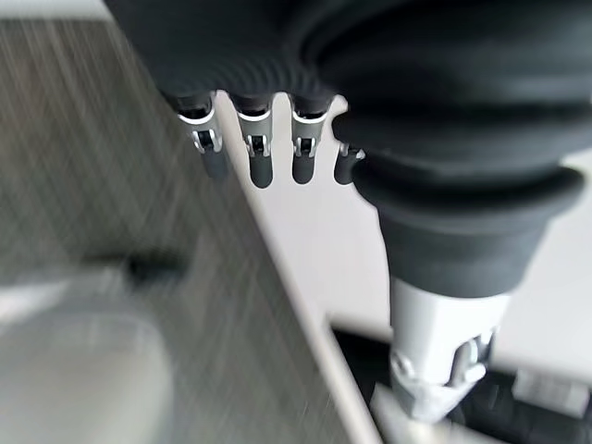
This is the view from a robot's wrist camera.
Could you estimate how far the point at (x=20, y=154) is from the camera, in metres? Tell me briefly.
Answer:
Estimated at 0.528 metres.
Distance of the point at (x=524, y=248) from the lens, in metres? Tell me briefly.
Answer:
Maybe 0.094 metres.
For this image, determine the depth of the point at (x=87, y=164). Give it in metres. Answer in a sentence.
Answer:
The point at (x=87, y=164) sits about 0.572 metres away.
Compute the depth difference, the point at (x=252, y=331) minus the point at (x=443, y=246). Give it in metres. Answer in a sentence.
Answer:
I'd say 0.600 metres.
